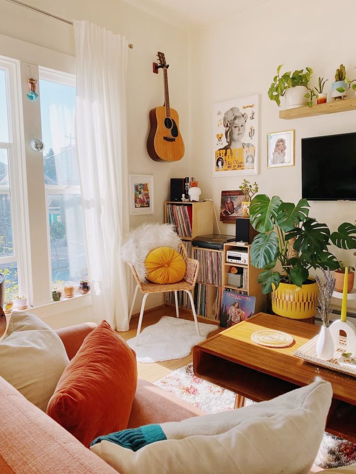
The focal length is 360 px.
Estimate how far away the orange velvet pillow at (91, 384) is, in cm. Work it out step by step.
Edges: (128, 345), (70, 432)
Physical span: about 28.7 cm
Span in the image = sqrt((128 - 70)^2 + (432 - 345)^2) = 105 px
Distance = focal length * physical span / span in the image = 360 * 28.7 / 105 = 98.4 cm
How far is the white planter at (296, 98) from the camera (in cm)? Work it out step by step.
Edges: (296, 86), (296, 108)
Physical span: about 18.6 cm
Span in the image = 108 - 86 = 22 px
Distance = focal length * physical span / span in the image = 360 * 18.6 / 22 = 304.4 cm
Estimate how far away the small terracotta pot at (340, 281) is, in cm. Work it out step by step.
Edges: (349, 269), (349, 292)
Physical span: about 18.5 cm
Span in the image = 292 - 269 = 23 px
Distance = focal length * physical span / span in the image = 360 * 18.5 / 23 = 289.6 cm
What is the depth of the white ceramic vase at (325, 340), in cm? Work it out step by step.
Edges: (323, 325), (323, 360)
Physical span: about 15.4 cm
Span in the image = 360 - 325 = 35 px
Distance = focal length * physical span / span in the image = 360 * 15.4 / 35 = 158.4 cm
